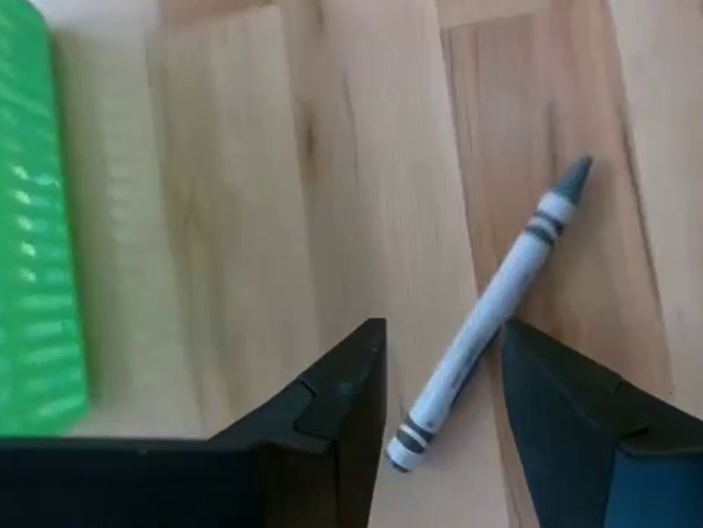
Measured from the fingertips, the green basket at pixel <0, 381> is 4.2 inches away.
